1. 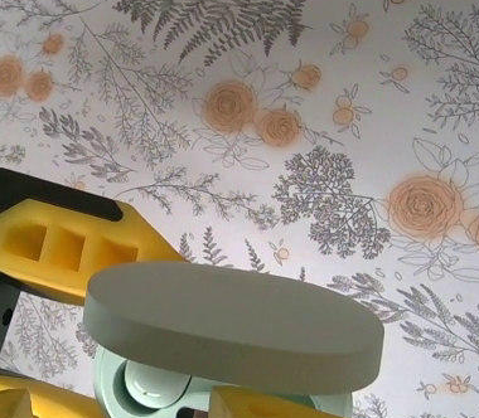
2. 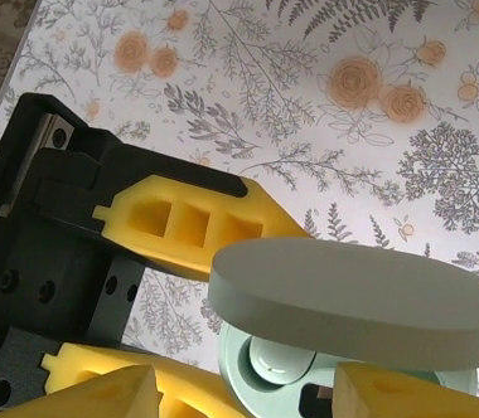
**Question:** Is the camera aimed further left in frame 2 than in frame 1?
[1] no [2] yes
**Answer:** [2]

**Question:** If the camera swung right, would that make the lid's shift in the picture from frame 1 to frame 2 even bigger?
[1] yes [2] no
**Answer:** [2]

